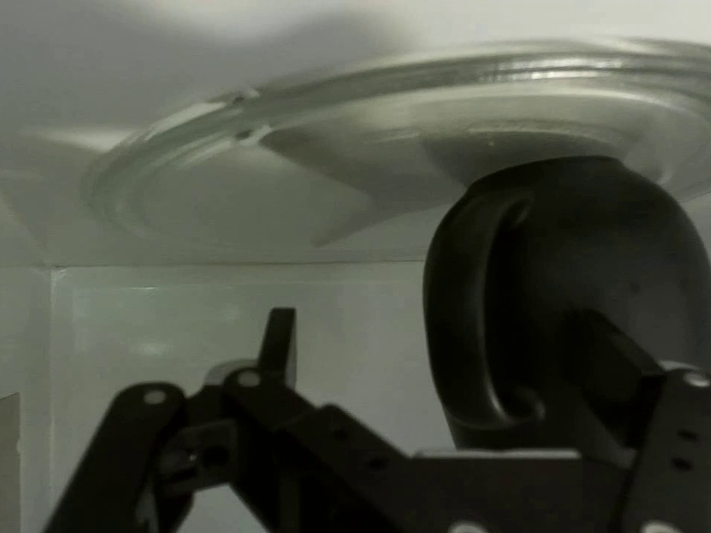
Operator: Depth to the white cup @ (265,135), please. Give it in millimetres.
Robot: No white cup in view
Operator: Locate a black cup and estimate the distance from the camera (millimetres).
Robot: (640,237), 176 millimeters
